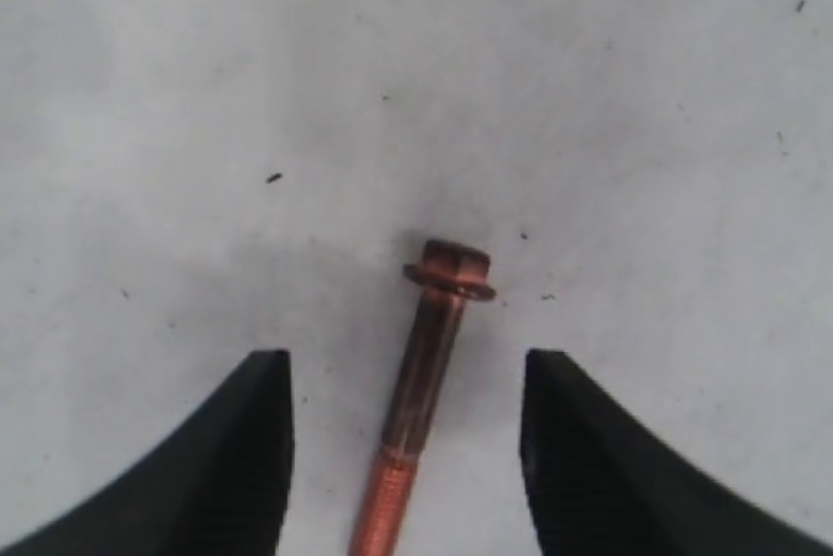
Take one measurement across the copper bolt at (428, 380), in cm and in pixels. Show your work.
Real size ~ 6.3 cm
Edge pixels: (398, 537), (456, 244)
Size in pixels = sqrt((456 - 398)**2 + (537 - 244)**2) = 299 px
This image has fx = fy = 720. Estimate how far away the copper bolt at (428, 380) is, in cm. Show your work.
Distance = focal length * real size / size in pixels = 720 * 6.3 / 299 = 15.2 cm
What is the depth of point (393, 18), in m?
0.156
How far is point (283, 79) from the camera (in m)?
0.154
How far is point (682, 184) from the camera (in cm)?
16.1
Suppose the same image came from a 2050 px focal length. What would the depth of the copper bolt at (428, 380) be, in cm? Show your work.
Distance = focal length * real size / size in pixels = 2050 * 6.3 / 299 = 43.2 cm
